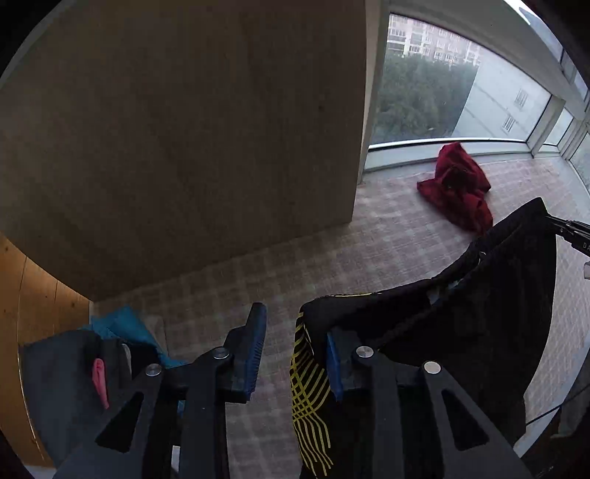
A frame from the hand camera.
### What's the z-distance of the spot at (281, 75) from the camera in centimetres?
13.8

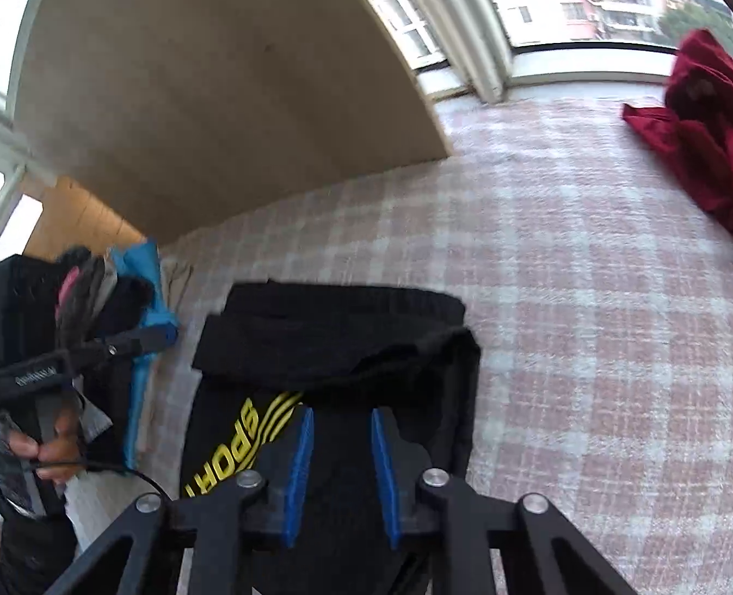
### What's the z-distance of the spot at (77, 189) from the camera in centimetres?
43.4

